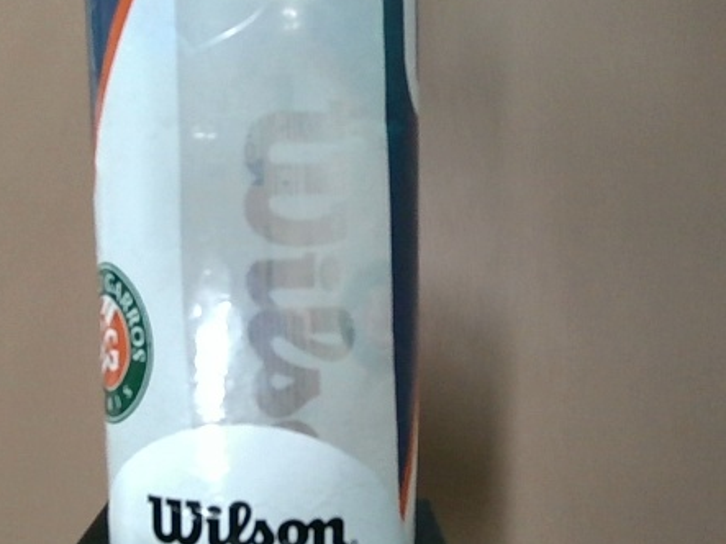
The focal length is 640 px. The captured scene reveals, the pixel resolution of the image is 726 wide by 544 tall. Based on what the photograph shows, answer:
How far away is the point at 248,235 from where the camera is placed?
10.6 centimetres

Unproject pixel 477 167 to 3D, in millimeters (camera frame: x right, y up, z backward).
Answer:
(52, 48, -304)

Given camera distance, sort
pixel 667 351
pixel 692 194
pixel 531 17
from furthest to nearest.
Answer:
pixel 531 17, pixel 692 194, pixel 667 351

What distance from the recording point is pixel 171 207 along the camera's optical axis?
0.106m

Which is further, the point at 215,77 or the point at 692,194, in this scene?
the point at 692,194

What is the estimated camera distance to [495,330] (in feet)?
0.888

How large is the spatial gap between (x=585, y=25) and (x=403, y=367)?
0.269 metres

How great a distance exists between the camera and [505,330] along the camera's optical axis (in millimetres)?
270

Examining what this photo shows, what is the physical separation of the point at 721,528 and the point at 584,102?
189 mm

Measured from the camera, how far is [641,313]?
0.867 ft

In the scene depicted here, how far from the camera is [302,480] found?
106mm

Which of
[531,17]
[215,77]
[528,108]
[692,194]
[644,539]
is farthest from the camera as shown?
[531,17]

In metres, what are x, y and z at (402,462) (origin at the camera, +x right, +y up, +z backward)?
(0.007, -0.036, -0.117)

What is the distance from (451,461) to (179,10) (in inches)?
7.85

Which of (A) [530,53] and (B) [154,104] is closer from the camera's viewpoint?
(B) [154,104]

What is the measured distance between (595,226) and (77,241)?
25.4 centimetres

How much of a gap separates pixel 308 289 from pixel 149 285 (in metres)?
0.028

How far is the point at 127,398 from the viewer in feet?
0.363

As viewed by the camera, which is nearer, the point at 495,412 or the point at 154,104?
the point at 154,104

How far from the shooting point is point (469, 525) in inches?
9.48

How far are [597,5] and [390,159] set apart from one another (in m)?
0.265

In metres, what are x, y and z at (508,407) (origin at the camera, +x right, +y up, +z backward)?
(0.058, -0.054, -0.257)

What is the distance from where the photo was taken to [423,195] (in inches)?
11.92
